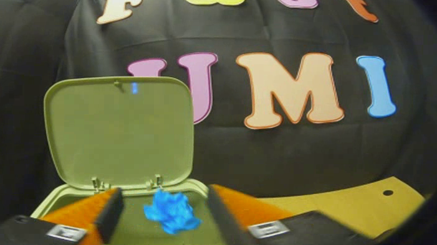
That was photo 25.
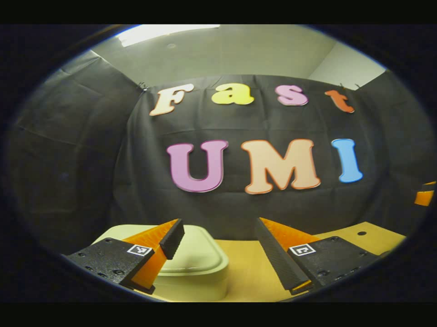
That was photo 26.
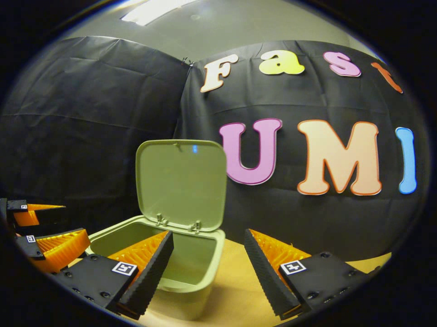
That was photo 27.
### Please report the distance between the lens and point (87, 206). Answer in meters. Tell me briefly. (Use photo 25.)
Depth: 0.10 meters.

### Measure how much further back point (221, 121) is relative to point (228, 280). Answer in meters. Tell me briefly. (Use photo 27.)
Around 0.40 meters, I think.

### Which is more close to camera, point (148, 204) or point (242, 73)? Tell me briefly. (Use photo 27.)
Pretty sure it's point (148, 204).

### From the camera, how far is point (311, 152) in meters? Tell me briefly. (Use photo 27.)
0.46 meters from the camera.

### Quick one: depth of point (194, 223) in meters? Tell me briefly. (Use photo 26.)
Approximately 0.69 meters.

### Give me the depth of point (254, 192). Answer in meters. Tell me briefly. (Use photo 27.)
Point (254, 192) sits about 0.59 meters away.

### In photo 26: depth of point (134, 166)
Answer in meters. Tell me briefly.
About 0.73 meters from the camera.

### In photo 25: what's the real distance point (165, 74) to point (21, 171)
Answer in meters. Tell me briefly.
My estimate is 0.64 meters.

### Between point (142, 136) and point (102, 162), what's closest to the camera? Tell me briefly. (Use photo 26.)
Point (102, 162), I think.

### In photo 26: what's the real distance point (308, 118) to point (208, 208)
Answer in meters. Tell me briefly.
Around 0.73 meters, point to point.

